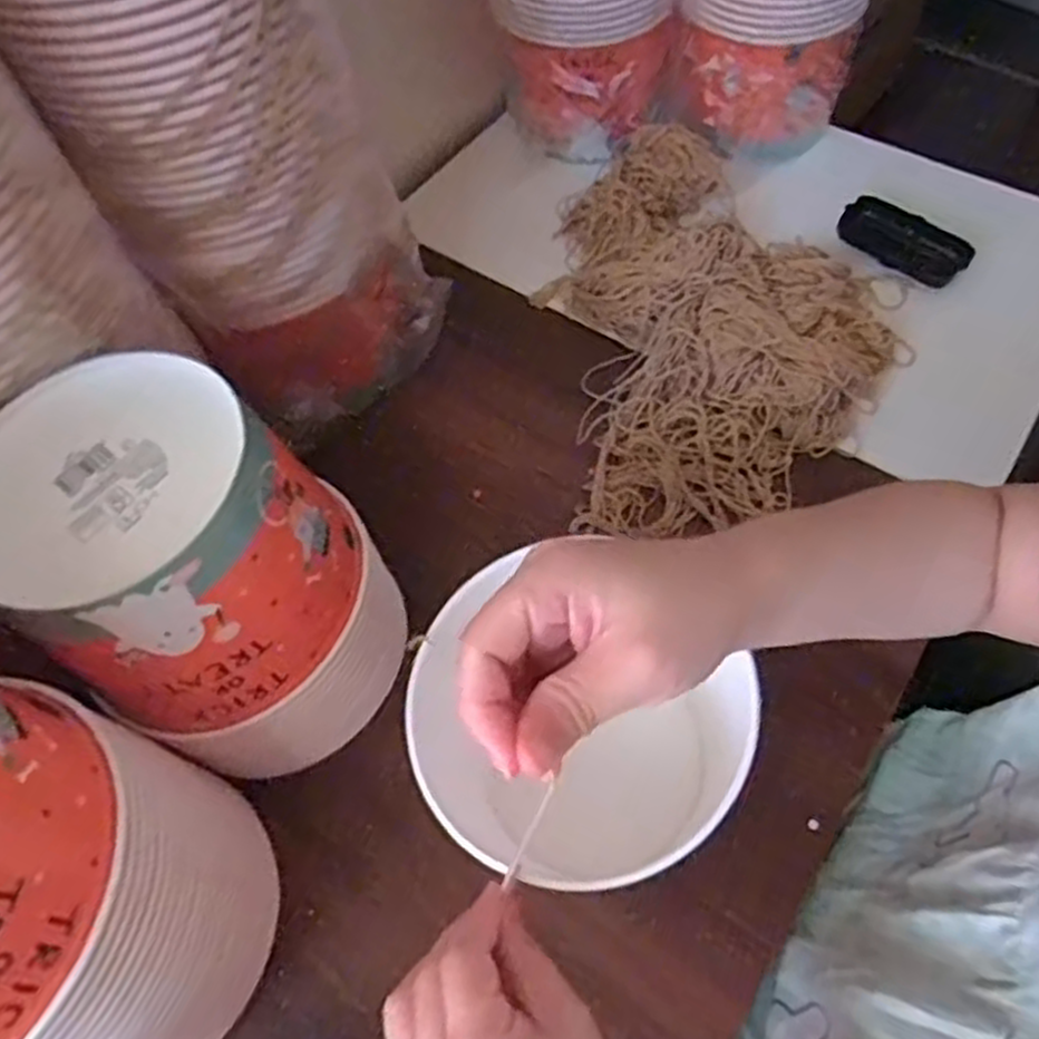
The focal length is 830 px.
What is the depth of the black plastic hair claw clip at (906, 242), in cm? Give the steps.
Edge pixels: (841, 212), (965, 270)
Physical size ≈ 11.6 cm
Apparent size = √((965 - 841)² + (270 - 212)²) = 137 px
Depth = focal length · physical size / apparent size = 830 · 11.6 / 137 = 70.3 cm
